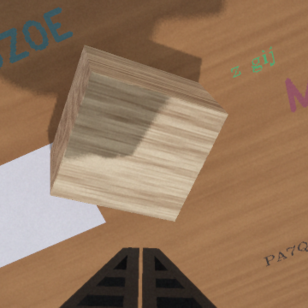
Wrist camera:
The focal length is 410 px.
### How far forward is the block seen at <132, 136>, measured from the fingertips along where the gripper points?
roughly 4.3cm

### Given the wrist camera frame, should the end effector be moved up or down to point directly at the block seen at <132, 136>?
up

